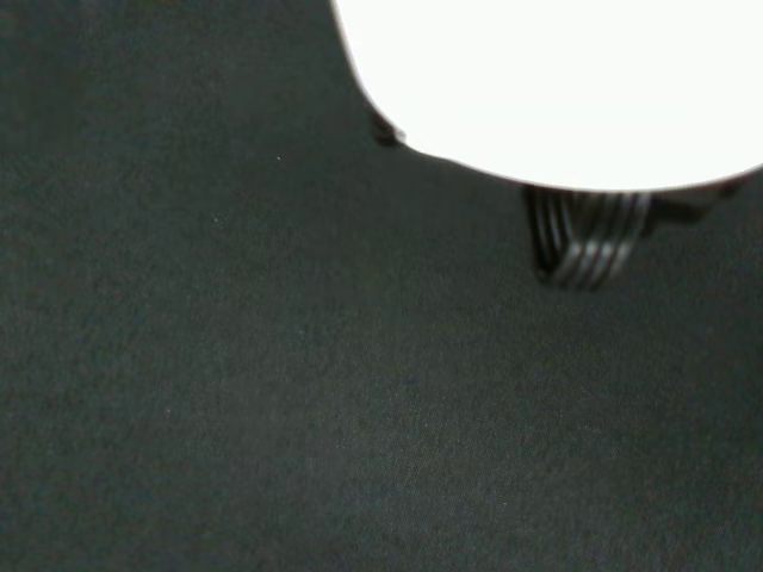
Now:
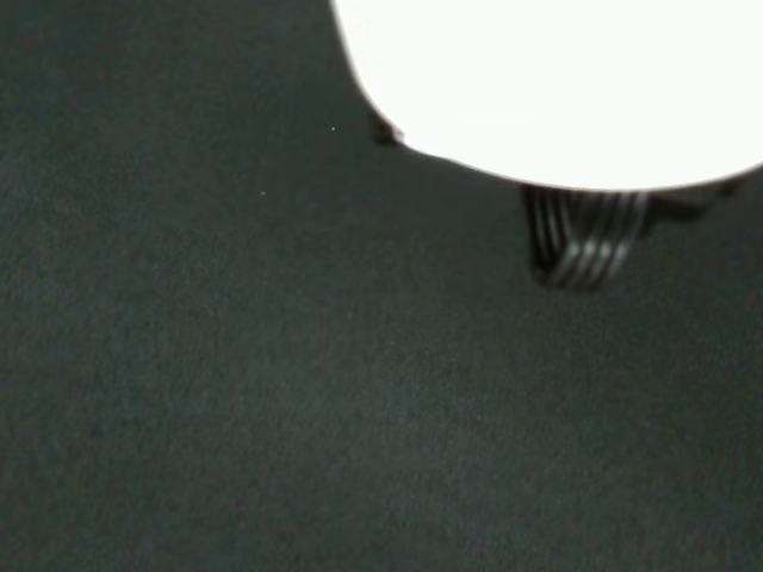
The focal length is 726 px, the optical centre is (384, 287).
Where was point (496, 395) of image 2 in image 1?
[442, 403]
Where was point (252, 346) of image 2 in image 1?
[210, 363]
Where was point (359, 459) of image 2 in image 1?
[315, 468]
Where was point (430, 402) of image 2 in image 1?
[380, 411]
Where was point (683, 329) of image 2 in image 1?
[615, 335]
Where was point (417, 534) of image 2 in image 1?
[373, 539]
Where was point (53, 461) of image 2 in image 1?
[28, 478]
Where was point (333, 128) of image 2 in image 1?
[279, 156]
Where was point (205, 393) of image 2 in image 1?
[168, 410]
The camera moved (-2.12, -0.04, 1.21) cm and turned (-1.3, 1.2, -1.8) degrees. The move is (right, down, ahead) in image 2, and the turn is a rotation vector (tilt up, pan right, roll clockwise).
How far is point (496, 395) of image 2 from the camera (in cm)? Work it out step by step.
In image 1: (442, 403)
Lens distortion: small
Without the rotation = (442, 403) rotated by (1.3, -1.2, 1.8) degrees = (423, 388)
Shift in x = 423 - 496 = -73 px
Pixels from centre = 423 - 384 = 39 px
Depth = (focal length * move right - pixels from centre * move ahead) / shift = (726 * (-2.12) - 39 * 1.21) / (-73) = (-1539.12 - 47.19) / (-73) = -1586.31 / (-73) = 21.7 cm
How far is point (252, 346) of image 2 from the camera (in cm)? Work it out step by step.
In image 1: (210, 363)
Lens distortion: small
Without the rotation = (210, 363) rotated by (1.3, -1.2, 1.8) degrees = (192, 341)
Shift in x = 192 - 252 = -60 px
Pixels from centre = 192 - 384 = -192 px
Depth = (focal length * move right - pixels from centre * move ahead) / shift = (726 * (-2.12) - (-192) * 1.21) / (-60) = (-1539.12 - (-232.32)) / (-60) = -1306.8 / (-60) = 21.8 cm
